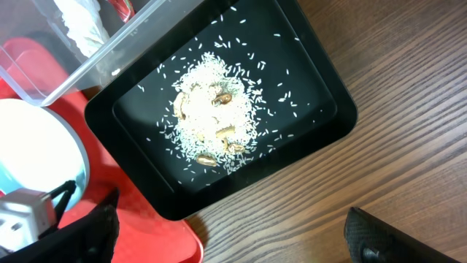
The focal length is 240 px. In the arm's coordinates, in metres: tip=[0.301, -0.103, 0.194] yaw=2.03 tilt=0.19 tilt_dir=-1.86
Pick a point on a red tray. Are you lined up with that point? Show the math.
Red tray: at (156, 239)
Where the gripper would land: (256, 111)
Error right in the image ≈ -0.152 m
Error up in the image ≈ -0.217 m
Image right, in the arm's axes = (cos(yaw), sin(yaw)) = (cos(2.03), sin(2.03)) = (-0.443, 0.896)
Image up, in the arm's axes = (-sin(yaw), cos(yaw)) = (-0.896, -0.443)
Move = error right * image right + error up * image up = -0.152 * (-0.443, 0.896) + (-0.217) * (-0.896, -0.443) = (0.262, -0.040) m
Goal = tip + move = (0.301, -0.103) + (0.262, -0.040) = (0.563, -0.143) m
Distance to move = sqrt(0.262^2 + (-0.040)^2) = 0.265 m
Lined up (within 0.02 m)? 0.265 >= 0.02, so no
